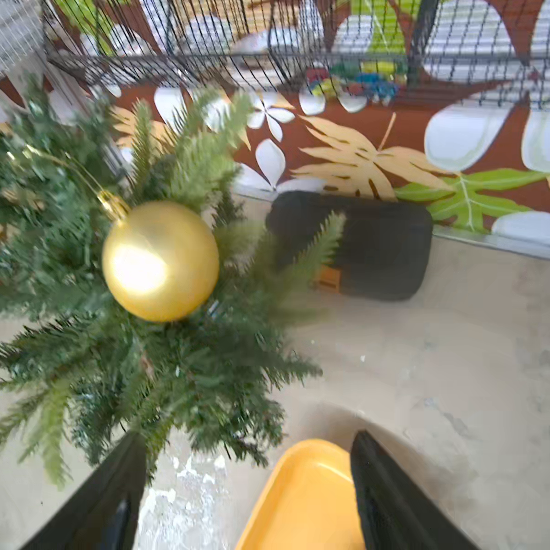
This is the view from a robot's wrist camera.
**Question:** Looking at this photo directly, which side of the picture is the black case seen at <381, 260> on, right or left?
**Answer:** right

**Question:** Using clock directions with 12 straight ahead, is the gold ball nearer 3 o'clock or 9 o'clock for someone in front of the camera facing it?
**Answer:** 3 o'clock

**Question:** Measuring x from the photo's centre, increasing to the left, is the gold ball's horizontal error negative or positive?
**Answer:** positive

